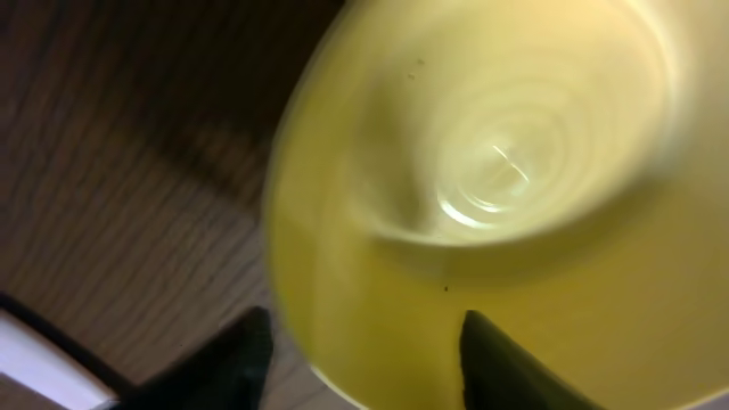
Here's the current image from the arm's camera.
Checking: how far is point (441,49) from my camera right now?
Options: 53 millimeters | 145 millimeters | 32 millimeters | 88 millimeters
88 millimeters
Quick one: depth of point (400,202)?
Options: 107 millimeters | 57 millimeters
107 millimeters
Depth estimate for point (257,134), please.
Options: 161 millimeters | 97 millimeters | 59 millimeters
97 millimeters
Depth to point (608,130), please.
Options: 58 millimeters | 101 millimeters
101 millimeters
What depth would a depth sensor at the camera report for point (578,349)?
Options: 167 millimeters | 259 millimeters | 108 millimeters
108 millimeters
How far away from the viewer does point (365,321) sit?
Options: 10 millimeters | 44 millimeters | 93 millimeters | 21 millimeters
93 millimeters
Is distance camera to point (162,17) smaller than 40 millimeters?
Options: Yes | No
No
